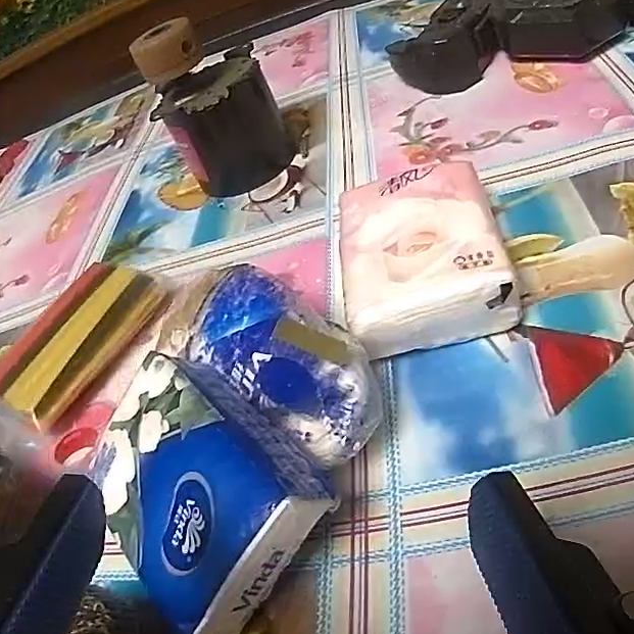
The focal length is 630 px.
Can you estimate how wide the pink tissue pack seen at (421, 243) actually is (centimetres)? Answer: 5.2 centimetres.
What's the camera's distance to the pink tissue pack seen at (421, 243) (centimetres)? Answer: 19.8 centimetres.
